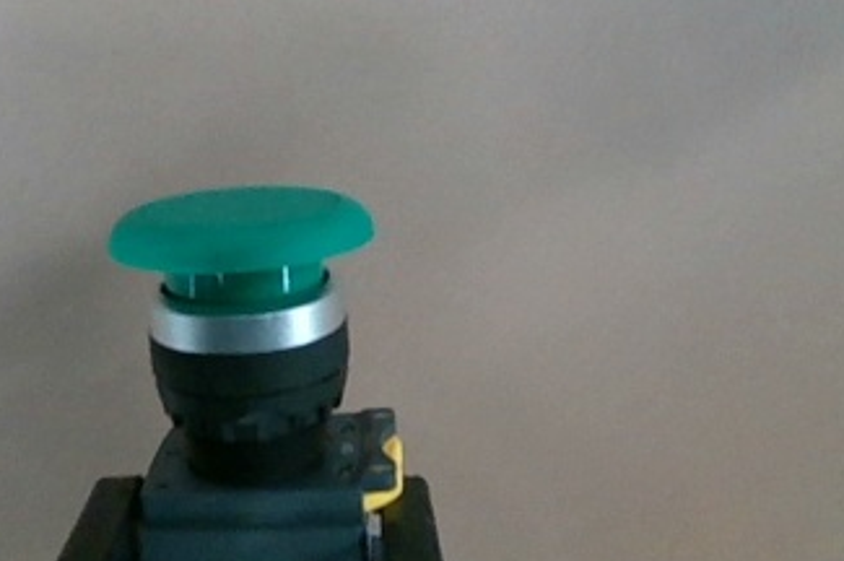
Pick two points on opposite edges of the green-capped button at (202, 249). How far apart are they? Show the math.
True size ~ 3.4 cm
Opposite edges: (110, 249), (357, 249)
Size in the image = 357 - 110 = 247 px
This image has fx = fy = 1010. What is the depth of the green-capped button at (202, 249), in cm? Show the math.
Distance from the camera = focal length * true size / size in the image = 1010 * 3.4 / 247 = 13.9 cm
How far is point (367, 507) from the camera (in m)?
0.136
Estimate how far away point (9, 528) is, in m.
0.334
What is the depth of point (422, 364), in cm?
32.3
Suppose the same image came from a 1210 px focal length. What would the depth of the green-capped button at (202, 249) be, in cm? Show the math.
Distance from the camera = focal length * true size / size in the image = 1210 * 3.4 / 247 = 16.7 cm
